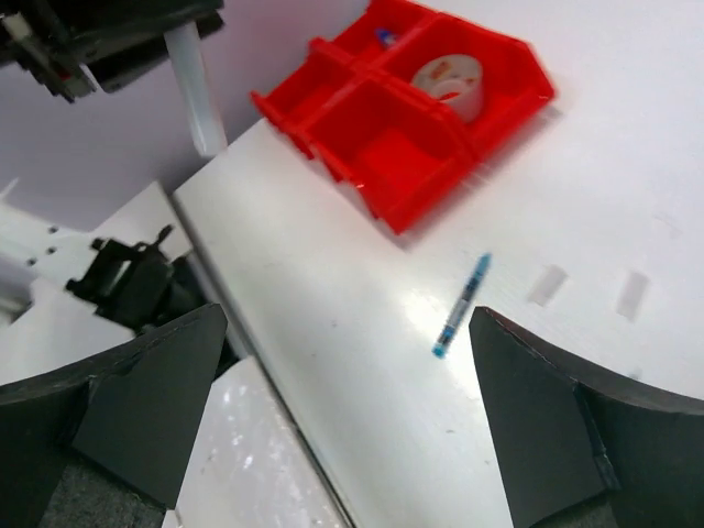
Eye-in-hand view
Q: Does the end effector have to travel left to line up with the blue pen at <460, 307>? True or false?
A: false
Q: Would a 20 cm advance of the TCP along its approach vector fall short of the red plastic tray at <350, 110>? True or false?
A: true
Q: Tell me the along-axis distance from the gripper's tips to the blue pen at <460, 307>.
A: 156 mm
